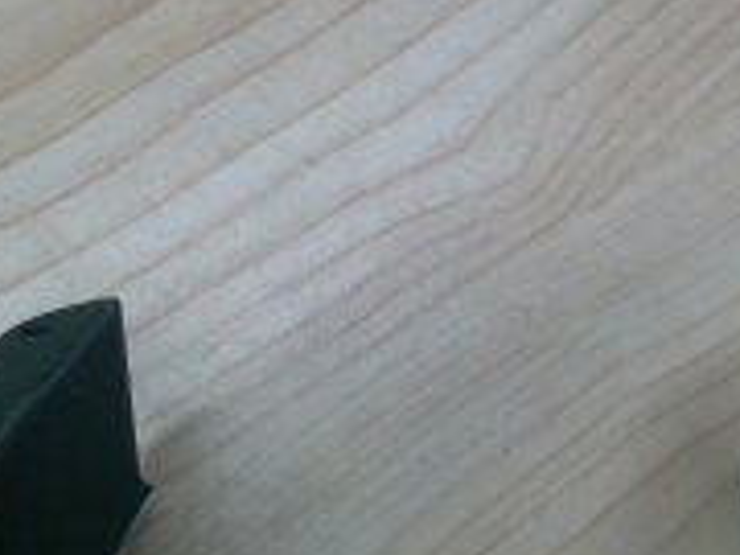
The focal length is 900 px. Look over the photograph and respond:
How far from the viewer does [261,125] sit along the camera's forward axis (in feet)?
0.43

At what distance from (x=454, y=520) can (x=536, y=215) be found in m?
0.04

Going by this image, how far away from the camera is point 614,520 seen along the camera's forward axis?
10.1 cm

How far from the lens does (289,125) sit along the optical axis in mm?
131

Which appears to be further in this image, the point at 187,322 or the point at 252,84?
the point at 252,84

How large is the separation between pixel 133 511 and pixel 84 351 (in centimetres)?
2.9

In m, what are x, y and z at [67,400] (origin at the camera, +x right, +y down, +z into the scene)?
(-0.026, 0.011, 0.076)

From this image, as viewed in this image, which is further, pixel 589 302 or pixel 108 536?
pixel 589 302

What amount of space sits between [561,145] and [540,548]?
58 millimetres

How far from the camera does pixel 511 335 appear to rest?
113mm

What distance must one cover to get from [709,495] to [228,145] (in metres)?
0.08

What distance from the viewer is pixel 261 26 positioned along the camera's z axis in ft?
0.46

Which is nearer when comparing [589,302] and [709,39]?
[589,302]

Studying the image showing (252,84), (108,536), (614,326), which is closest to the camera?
(108,536)

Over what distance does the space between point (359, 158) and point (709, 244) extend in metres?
0.05

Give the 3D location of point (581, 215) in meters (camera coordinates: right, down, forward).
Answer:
(0.029, -0.008, 0.123)

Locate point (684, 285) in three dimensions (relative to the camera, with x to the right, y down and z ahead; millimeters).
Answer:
(41, 1, 117)

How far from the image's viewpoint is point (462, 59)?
13.8cm

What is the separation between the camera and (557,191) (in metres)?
0.12

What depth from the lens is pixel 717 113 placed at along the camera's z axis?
13.2 centimetres

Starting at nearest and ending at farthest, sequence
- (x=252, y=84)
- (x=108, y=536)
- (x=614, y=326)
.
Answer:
(x=108, y=536)
(x=614, y=326)
(x=252, y=84)

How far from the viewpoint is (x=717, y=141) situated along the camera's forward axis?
12.9cm

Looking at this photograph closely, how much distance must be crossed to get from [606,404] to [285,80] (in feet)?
0.22
